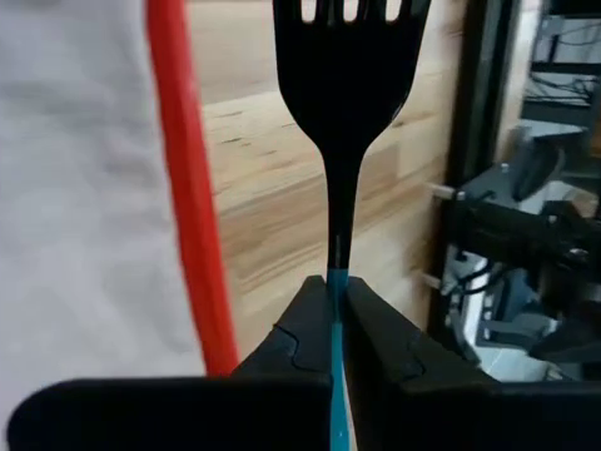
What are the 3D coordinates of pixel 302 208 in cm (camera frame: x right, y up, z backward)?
(0.1, 1.1, -27.2)

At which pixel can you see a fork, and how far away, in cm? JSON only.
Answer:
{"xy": [342, 102], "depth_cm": 8.7}

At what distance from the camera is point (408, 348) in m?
0.07

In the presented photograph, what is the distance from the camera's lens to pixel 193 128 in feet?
0.58

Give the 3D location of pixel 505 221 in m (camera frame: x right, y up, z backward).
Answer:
(0.206, 0.004, -0.403)

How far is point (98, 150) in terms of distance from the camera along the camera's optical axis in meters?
0.16

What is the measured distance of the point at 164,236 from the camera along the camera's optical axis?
0.19m

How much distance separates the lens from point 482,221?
414mm

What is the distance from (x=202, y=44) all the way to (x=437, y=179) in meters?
0.29

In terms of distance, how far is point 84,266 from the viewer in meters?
0.17

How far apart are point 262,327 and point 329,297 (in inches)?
7.66

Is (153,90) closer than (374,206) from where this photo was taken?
Yes

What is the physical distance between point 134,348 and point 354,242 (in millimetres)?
190

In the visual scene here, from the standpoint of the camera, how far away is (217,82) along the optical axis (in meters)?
0.20

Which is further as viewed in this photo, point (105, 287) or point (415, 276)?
point (415, 276)

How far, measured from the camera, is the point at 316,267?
0.30 meters

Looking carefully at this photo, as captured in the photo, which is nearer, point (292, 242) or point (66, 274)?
point (66, 274)

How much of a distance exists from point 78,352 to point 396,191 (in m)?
0.27
